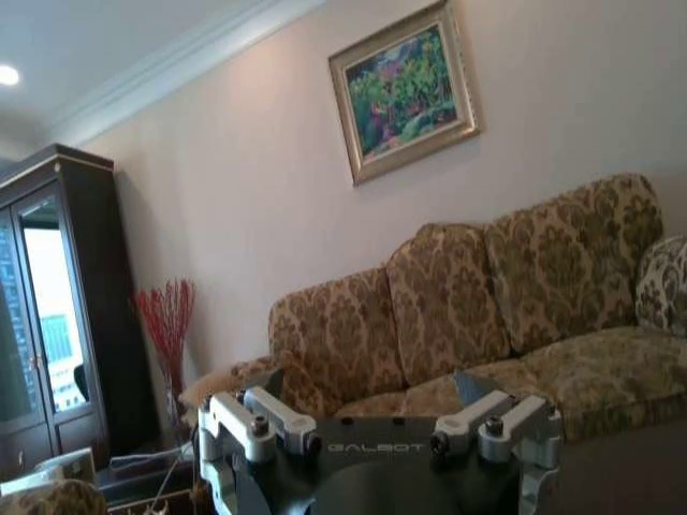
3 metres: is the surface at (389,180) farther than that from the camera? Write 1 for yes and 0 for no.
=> 0
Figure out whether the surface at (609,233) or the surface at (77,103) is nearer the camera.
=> It's the surface at (609,233).
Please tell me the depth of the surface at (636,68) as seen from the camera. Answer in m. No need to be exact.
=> Estimated at 1.8 metres.
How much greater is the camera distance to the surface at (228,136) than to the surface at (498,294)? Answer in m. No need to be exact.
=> Roughly 0.7 metres.
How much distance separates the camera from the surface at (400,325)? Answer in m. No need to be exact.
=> The surface at (400,325) sits about 1.8 metres away.
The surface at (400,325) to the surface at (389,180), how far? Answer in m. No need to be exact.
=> It's about 0.7 metres.
